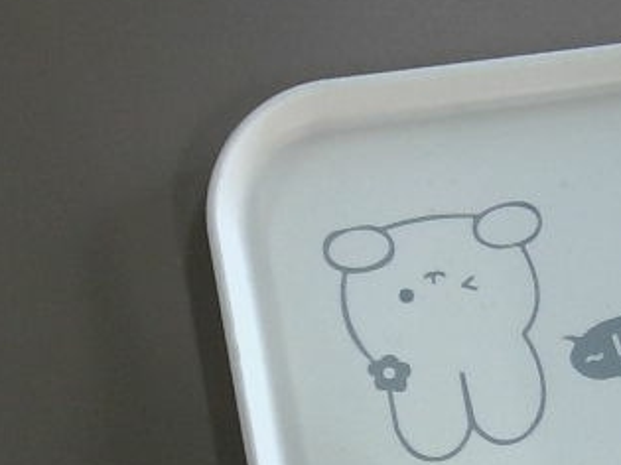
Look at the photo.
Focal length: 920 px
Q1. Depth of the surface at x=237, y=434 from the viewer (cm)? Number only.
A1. 22.5

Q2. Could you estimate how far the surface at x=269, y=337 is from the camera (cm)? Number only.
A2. 22.9

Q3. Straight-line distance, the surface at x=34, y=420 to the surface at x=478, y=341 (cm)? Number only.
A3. 11.3

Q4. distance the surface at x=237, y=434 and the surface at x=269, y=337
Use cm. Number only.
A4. 2.5

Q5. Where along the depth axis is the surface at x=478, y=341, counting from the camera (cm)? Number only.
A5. 23.7

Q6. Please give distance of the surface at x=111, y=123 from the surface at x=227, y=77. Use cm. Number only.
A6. 3.3

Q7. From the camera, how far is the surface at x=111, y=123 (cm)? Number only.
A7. 24.0

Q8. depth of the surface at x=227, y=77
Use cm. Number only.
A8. 24.8

